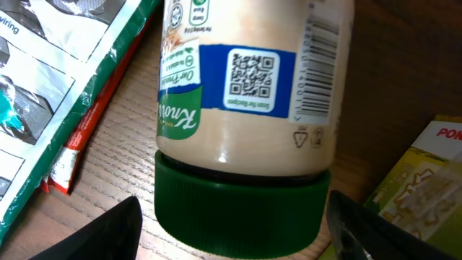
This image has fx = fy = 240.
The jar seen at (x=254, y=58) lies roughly 6.4 centimeters from the fingertips.
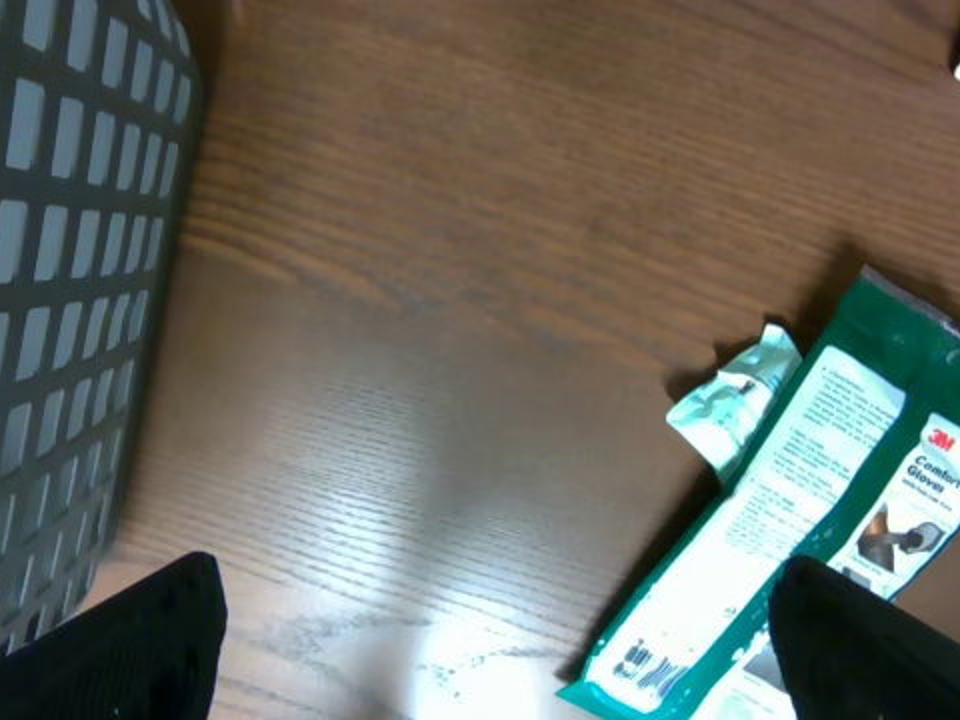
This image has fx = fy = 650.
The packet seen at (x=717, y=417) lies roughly 29.3 centimeters from the fingertips.
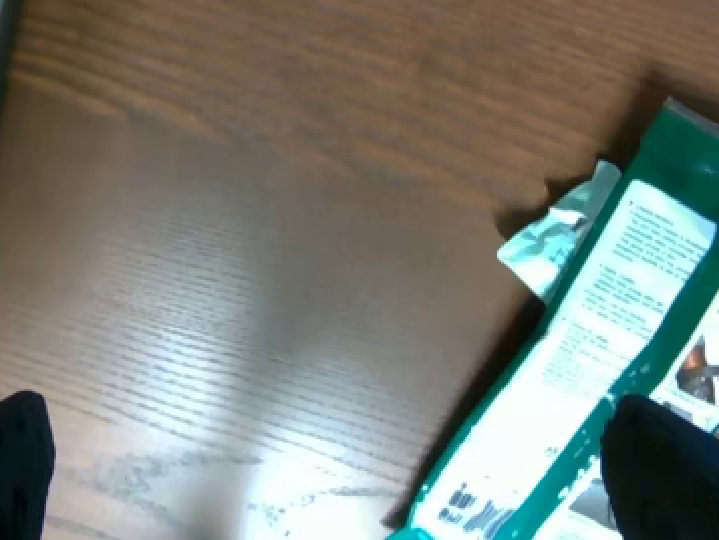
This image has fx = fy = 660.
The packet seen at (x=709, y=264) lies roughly 31.8 centimeters from the fingertips.
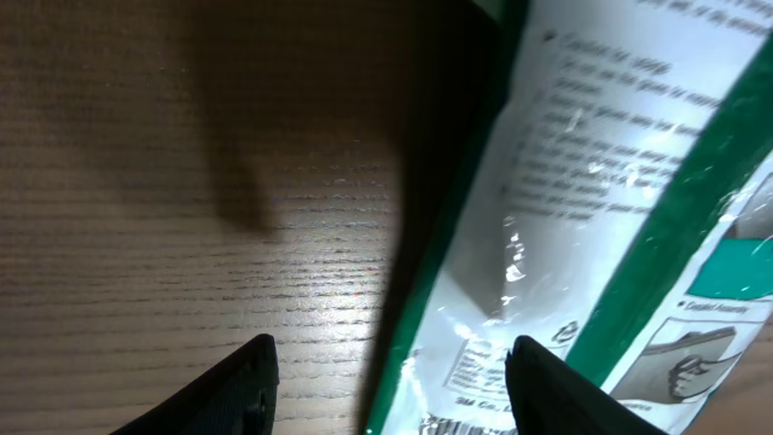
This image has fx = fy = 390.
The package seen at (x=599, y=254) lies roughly 6.1 centimeters from the fingertips.
